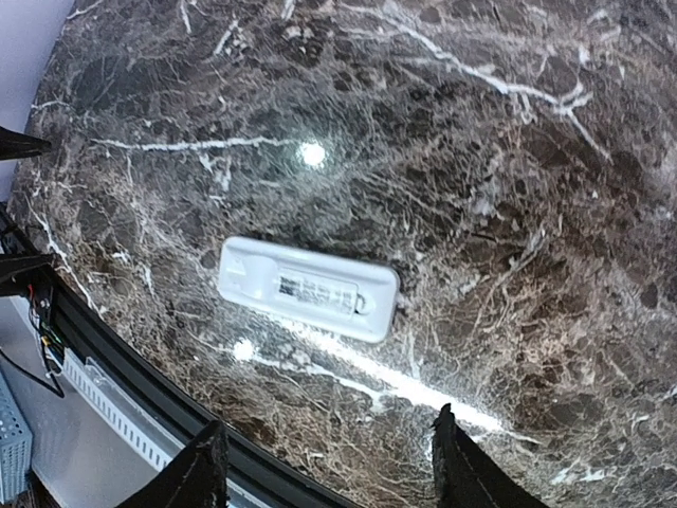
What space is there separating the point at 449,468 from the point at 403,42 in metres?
0.256

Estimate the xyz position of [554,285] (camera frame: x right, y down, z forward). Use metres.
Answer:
(0.143, 0.019, 0.197)

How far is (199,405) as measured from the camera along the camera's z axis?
0.297 metres

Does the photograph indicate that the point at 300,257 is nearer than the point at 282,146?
Yes

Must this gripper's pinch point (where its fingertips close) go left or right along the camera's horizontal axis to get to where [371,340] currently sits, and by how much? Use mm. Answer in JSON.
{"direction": "right", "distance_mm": 27}

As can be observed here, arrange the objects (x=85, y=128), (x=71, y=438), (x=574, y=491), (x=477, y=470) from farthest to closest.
(x=71, y=438), (x=85, y=128), (x=574, y=491), (x=477, y=470)

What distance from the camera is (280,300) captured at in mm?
239

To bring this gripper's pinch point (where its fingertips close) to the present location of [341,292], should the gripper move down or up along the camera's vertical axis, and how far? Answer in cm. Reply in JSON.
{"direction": "up", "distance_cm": 2.9}

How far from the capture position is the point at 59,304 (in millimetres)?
383

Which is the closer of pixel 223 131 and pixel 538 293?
pixel 538 293

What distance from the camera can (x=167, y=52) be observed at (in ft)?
1.010

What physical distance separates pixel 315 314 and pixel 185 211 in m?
0.153

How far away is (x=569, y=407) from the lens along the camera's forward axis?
19.2cm

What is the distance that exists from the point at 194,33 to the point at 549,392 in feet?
1.404

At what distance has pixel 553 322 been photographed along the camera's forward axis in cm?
19.8

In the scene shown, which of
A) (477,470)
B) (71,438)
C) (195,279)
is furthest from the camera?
(71,438)

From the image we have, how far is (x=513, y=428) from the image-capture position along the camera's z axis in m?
0.206

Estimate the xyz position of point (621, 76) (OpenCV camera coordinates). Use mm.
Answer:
(202, -123, 172)

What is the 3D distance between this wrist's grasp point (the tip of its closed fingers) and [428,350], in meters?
0.149

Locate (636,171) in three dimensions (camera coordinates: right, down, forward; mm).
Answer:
(202, -54, 174)

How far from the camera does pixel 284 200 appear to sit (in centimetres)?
26.2

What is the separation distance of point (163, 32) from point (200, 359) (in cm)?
33.8

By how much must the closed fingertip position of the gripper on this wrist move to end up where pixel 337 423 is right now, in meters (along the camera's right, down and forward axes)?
(0.007, 0.074, 0.157)

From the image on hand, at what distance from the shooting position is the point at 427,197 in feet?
0.740

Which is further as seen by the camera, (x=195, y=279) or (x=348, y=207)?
(x=195, y=279)

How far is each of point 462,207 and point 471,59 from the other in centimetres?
10.5

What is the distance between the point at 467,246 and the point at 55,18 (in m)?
0.706
